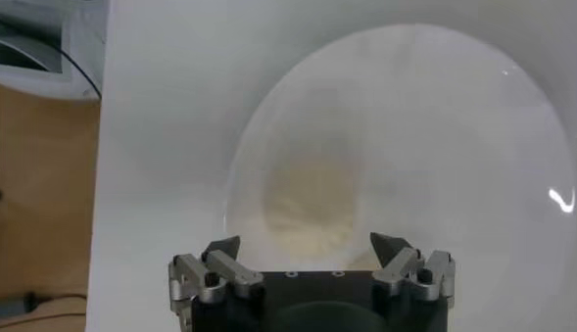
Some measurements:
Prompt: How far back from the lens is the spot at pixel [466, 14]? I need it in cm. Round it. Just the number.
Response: 29

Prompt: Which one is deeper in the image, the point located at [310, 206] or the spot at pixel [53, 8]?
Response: spot at pixel [53, 8]

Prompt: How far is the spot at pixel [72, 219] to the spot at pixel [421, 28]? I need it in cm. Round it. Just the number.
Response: 113

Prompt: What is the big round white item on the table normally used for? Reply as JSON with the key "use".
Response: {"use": "serving or holding food"}

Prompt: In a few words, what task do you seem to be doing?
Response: Probably handling something on a table.

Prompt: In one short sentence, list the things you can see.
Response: I can see a white plate with something round and pale on it, a white table, my gripper, a brown floor and some dark cables.

